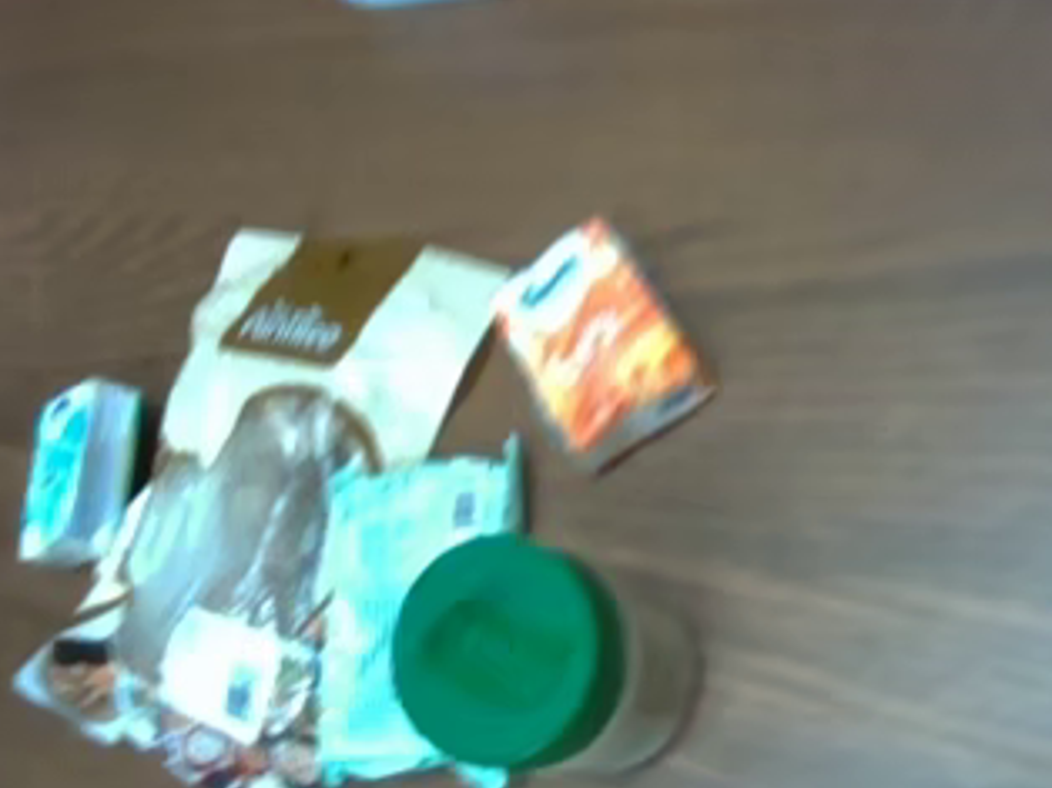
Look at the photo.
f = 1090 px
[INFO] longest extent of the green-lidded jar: 0.10 m
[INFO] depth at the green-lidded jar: 0.30 m
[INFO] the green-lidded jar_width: 0.06 m
